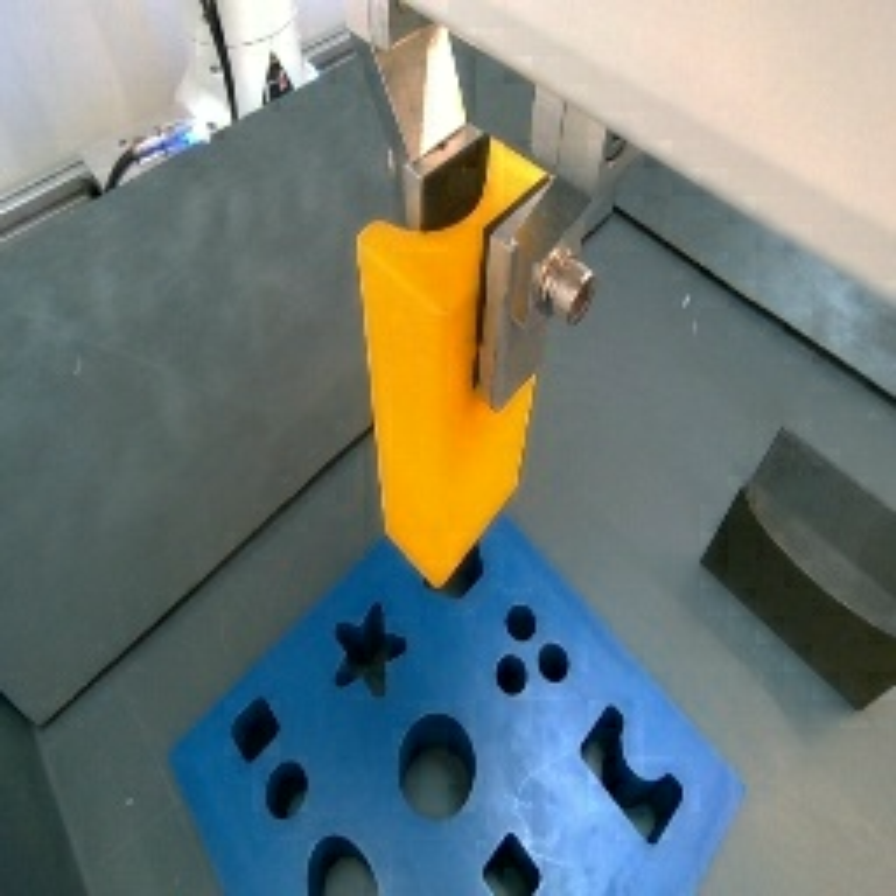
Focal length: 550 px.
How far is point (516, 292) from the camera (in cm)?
11.7
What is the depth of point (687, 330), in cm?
53.1
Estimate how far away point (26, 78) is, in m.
0.647
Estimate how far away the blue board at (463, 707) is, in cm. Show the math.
Real size ≈ 27.0 cm
Opposite edges: (211, 707), (677, 707)
Apparent size = 677 − 211 = 466 px
Distance from the camera = focal length × real size ÷ apparent size = 550 × 27.0 ÷ 466 = 31.9 cm
